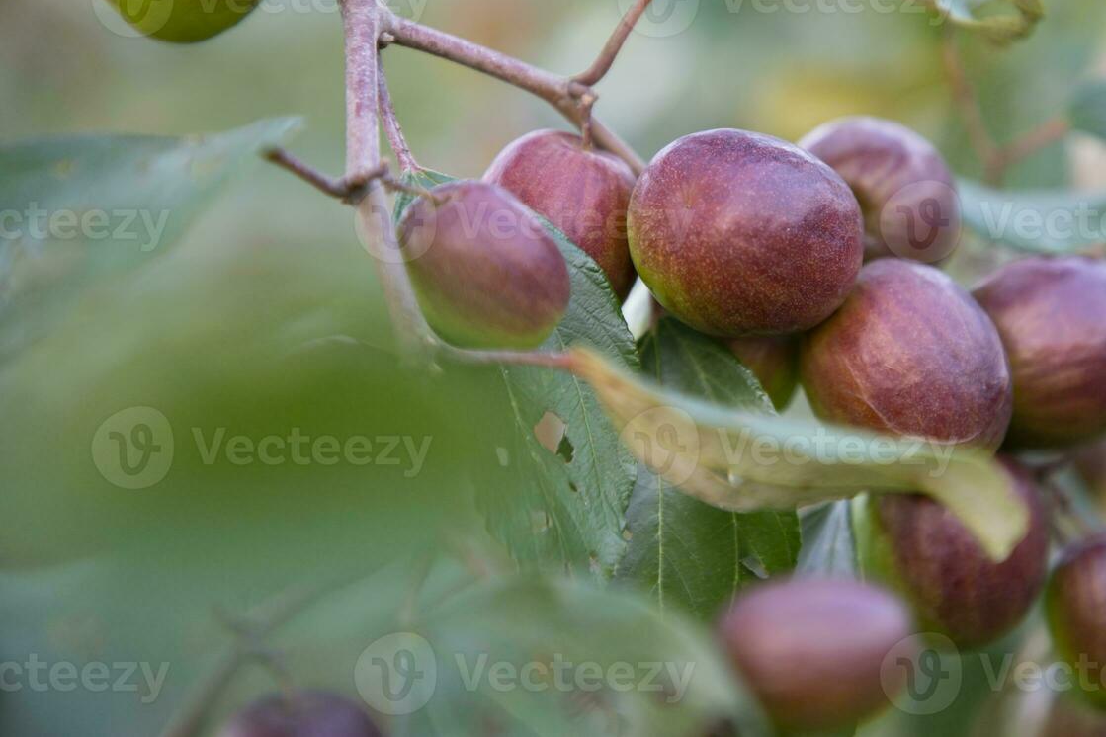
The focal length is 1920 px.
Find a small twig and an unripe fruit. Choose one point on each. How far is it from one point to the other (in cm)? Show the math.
Small twig: at (513, 75), depth ≈ 21.9 cm
Unripe fruit: at (745, 233), depth ≈ 20.6 cm
Offset in the image plane ≈ 3.2 cm
Depth offset = 21.9 − 20.6 = 1.3 cm
Total distance = √(offset in the image plane² + depth offset²) = √(3.2² + 1.3²) = 3.5 cm
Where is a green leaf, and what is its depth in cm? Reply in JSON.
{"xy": [797, 458], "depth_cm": 18.2}
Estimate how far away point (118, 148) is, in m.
0.20
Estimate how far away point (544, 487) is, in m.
0.20
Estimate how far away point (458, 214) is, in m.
0.19
